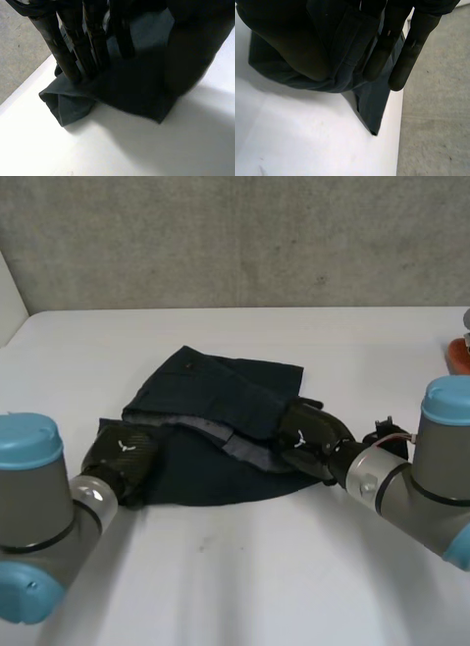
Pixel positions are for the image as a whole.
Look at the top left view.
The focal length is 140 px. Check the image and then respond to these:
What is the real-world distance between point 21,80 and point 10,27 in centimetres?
19.9

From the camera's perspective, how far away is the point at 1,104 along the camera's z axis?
56.1 cm

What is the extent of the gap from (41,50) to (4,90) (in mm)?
215

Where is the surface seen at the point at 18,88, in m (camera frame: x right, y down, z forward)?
(-0.402, -0.006, 0.576)

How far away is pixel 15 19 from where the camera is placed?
0.52 meters

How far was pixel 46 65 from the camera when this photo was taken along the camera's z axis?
57.1 cm

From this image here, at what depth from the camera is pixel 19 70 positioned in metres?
0.57

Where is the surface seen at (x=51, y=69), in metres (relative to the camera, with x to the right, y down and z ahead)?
(-0.239, -0.072, 0.519)

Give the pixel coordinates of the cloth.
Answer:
[135,88]

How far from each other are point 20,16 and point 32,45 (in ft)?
0.34

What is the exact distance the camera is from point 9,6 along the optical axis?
496 millimetres

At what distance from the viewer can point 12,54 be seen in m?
0.54

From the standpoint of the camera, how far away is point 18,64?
22.02 inches

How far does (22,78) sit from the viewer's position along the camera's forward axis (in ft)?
1.91
